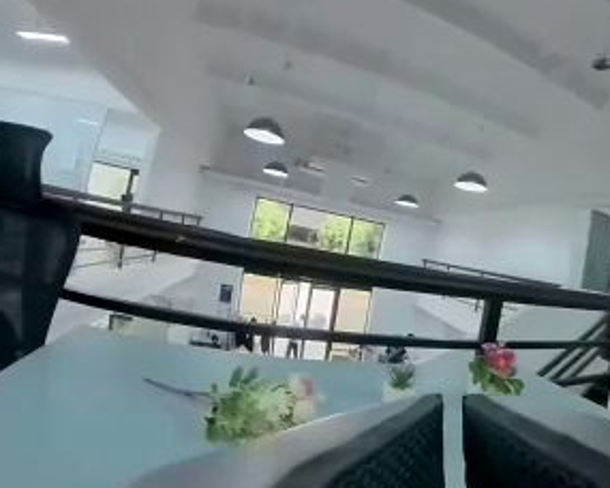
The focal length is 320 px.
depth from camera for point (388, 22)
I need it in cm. 338.3 cm
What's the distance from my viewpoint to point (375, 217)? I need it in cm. 706.3 cm
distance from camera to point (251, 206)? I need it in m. 7.214 m
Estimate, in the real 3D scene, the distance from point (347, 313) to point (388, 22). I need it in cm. 671.3 cm
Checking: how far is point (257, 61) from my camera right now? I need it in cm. 485.6 cm
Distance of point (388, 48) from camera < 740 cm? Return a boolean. true
